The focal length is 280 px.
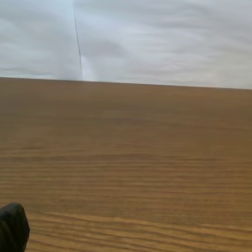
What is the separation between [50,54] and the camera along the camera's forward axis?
65.3cm

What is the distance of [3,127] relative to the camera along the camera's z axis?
1.656 ft

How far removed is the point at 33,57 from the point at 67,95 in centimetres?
14.2

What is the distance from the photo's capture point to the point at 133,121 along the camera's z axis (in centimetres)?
50.2

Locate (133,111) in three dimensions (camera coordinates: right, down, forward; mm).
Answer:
(15, -26, 531)

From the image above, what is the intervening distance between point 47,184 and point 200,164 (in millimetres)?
206

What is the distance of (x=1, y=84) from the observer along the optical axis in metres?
0.667

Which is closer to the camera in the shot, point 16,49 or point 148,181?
point 148,181

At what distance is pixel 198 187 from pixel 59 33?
45.2 centimetres

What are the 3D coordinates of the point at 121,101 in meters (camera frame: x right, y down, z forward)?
(-0.007, -0.048, 0.568)

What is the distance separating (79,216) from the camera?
0.323 m

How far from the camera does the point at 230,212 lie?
12.33 inches

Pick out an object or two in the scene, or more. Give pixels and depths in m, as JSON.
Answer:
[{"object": "white wall", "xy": [247, 27], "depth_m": 0.533}]

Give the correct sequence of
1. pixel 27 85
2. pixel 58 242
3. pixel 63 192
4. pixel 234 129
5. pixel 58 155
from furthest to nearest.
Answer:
pixel 27 85 > pixel 234 129 > pixel 58 155 > pixel 63 192 > pixel 58 242

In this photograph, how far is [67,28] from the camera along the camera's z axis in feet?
2.012

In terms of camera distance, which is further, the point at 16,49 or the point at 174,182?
the point at 16,49

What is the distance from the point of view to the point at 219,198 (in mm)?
333

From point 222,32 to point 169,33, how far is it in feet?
0.350
